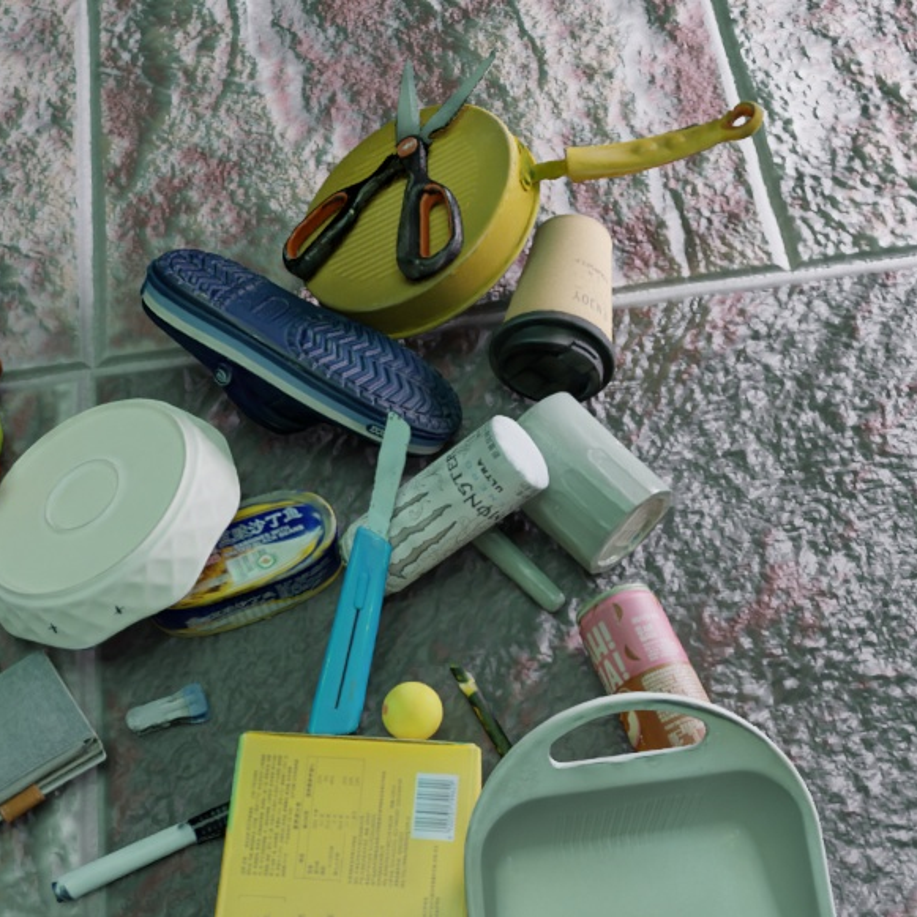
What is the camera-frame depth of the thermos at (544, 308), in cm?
107.4
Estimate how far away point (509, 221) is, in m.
1.039
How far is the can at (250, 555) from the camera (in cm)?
102.3
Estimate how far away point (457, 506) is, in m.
0.953
